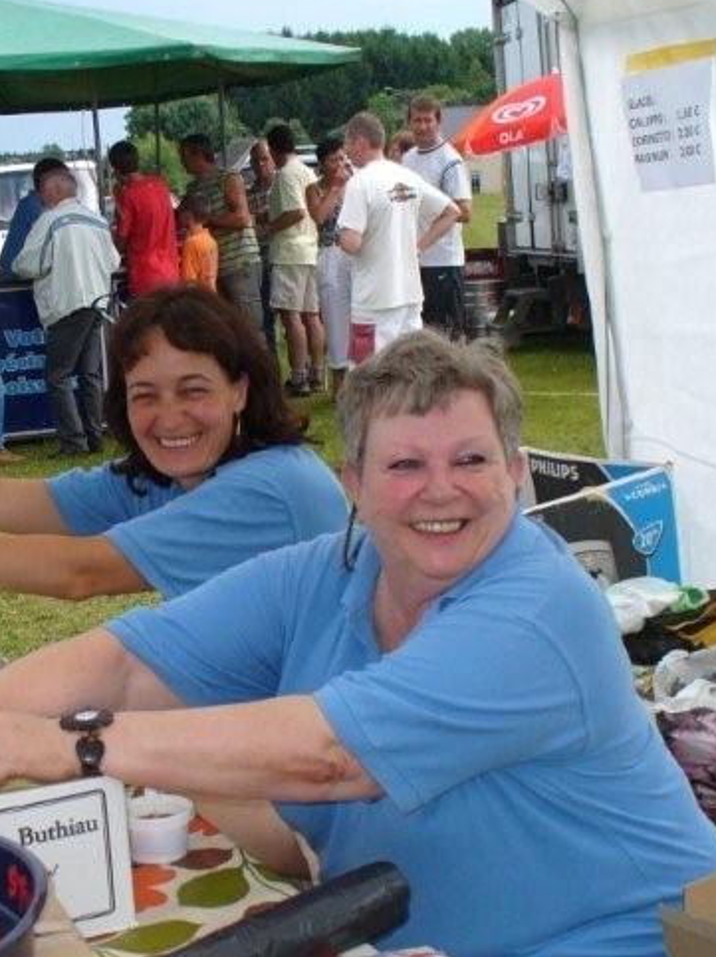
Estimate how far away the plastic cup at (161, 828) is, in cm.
196.4
